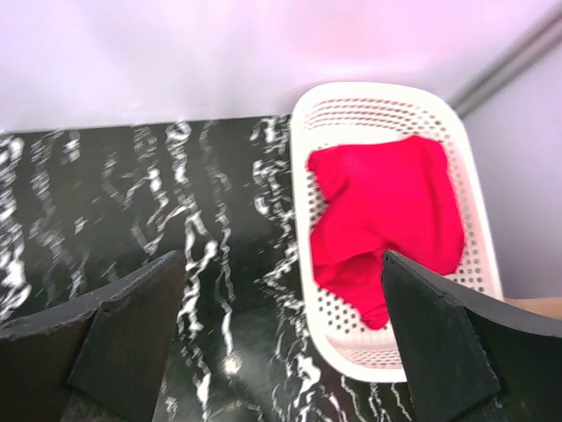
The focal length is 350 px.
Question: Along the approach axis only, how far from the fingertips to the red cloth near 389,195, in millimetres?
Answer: 211mm from the fingertips.

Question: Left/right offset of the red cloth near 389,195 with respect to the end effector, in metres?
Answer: Approximately 0.13m right.

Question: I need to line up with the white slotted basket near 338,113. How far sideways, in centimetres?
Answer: 8cm right, more or less.

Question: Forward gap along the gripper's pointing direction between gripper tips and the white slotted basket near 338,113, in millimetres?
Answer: Around 335mm forward.

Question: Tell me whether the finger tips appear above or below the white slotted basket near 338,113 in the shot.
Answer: The finger tips appear below the white slotted basket near 338,113 in the shot.

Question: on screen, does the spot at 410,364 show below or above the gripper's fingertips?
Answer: In the camera image, the spot at 410,364 is below the gripper's fingertips.

